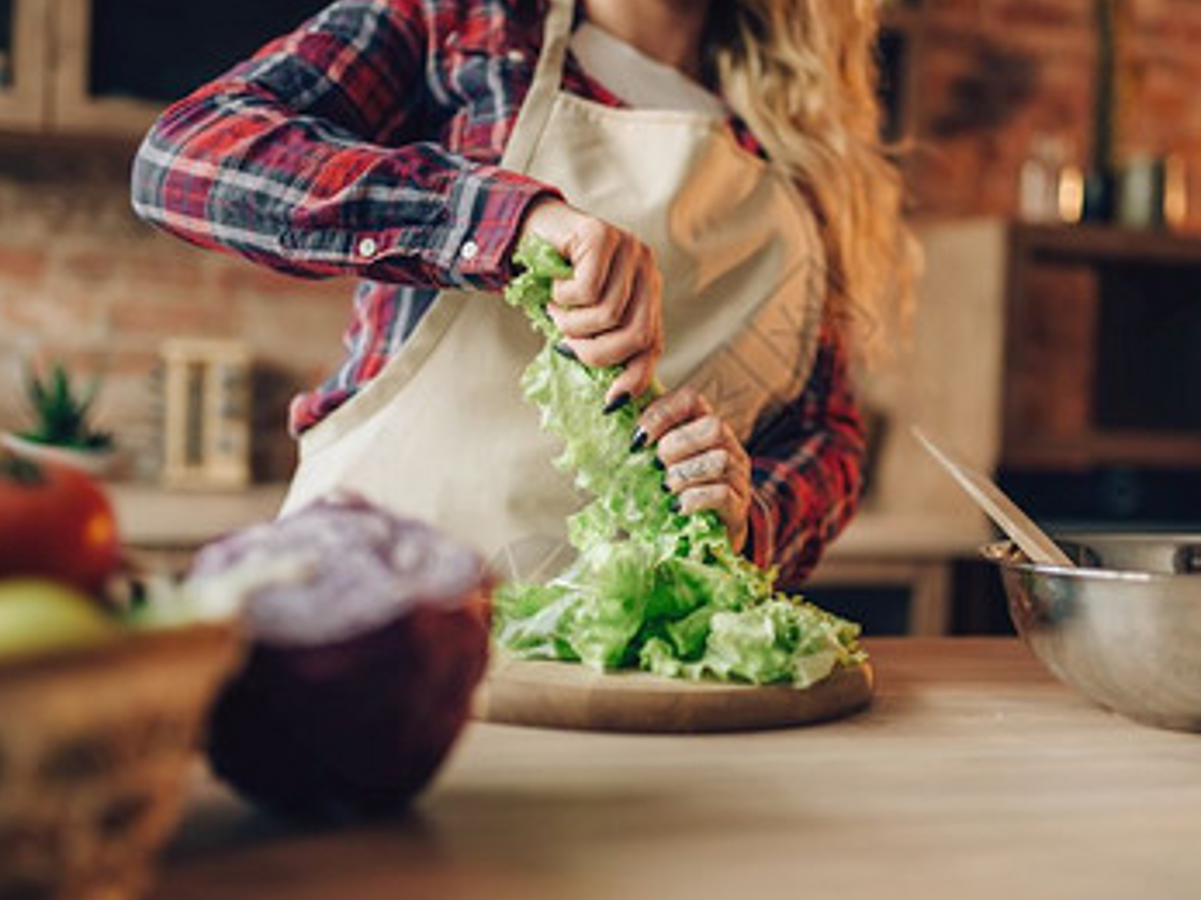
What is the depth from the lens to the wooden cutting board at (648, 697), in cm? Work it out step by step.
Opposite edges: (478, 694), (871, 699)
True span parallel to the image plane ~ 25.2 cm
Apparent span = sqrt((871 - 478)**2 + (699 - 694)**2) = 393 px
Focal length ~ 1610 px
Depth = focal length * true span / apparent span = 1610 * 25.2 / 393 = 103.2 cm
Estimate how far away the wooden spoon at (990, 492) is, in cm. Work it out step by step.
Opposite edges: (916, 425), (1059, 567)
True span parallel to the image plane ~ 14.5 cm
Apparent span = sqrt((1059 - 916)**2 + (567 - 425)**2) = 202 px
Depth = focal length * true span / apparent span = 1610 * 14.5 / 202 = 115.6 cm
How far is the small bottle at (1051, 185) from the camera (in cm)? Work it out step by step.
Opposite edges: (1051, 137), (1051, 222)
True span parallel to the image plane ~ 20.1 cm
Apparent span = 222 - 137 = 85 px
Depth = focal length * true span / apparent span = 1610 * 20.1 / 85 = 380.7 cm
